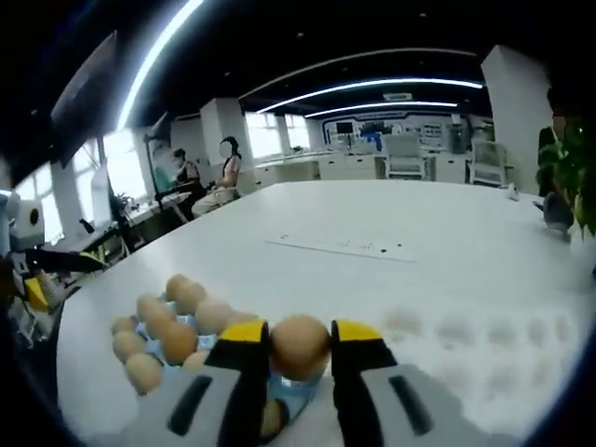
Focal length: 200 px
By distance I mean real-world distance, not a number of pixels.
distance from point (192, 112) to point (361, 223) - 5.27 m
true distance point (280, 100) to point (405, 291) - 5.78 m
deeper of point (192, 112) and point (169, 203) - point (192, 112)
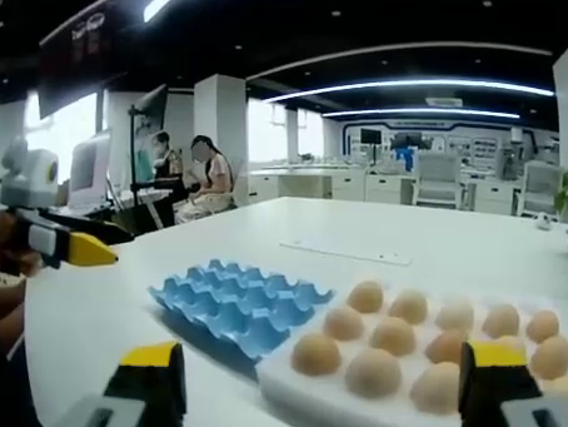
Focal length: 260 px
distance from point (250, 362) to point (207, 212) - 2.27 m
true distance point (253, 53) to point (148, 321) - 4.18 m
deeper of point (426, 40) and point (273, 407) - point (426, 40)
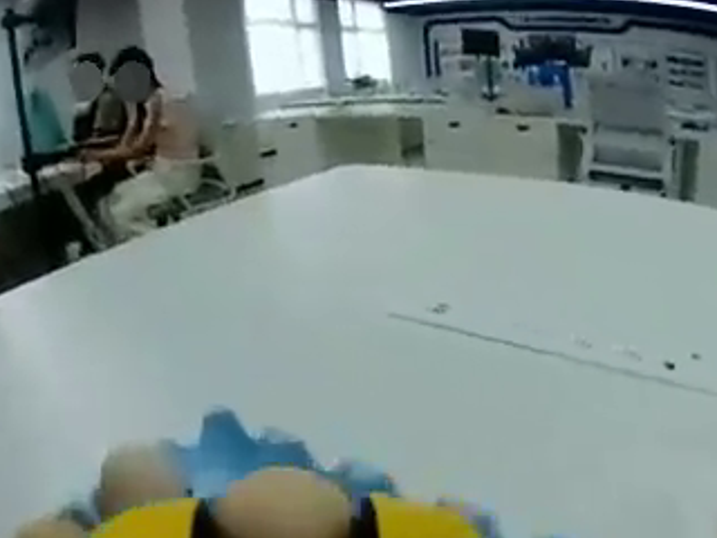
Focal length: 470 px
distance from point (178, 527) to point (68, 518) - 0.13 m
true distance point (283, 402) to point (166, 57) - 4.32 m
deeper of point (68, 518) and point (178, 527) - point (68, 518)
